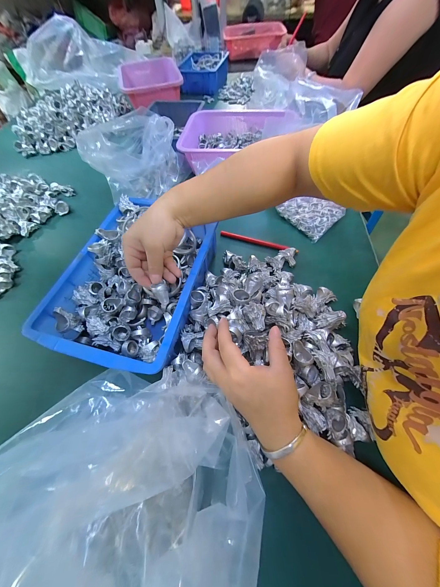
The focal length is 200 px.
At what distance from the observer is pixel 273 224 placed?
1.491 ft

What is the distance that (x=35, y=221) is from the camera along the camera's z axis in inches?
19.25

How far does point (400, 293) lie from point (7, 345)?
600mm

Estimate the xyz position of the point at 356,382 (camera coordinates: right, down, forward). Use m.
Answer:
(0.181, 0.118, 0.261)

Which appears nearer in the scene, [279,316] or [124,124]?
[279,316]

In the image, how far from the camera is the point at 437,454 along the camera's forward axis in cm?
14.5

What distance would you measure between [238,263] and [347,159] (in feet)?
0.708

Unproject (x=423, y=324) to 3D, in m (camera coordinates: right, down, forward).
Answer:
(0.186, 0.028, 0.179)

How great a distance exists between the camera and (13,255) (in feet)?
1.439

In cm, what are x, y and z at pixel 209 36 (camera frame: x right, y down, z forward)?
(-4.4, -109.1, 83.2)

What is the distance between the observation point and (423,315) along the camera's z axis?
7.08 inches

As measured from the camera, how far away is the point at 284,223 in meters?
0.451

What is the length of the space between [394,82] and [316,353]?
2.969ft

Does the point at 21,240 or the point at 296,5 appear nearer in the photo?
the point at 21,240

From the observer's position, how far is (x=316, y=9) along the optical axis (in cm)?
111.9

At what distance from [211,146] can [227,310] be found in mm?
527

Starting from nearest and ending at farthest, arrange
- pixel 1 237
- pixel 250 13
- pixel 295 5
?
pixel 1 237 < pixel 250 13 < pixel 295 5

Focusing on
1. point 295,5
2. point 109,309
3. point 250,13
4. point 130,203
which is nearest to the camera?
point 109,309

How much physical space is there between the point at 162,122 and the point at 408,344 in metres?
0.633

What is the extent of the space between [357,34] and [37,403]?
4.070ft

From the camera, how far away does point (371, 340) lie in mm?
253

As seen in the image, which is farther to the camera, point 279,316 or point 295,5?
point 295,5

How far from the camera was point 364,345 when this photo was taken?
0.265m
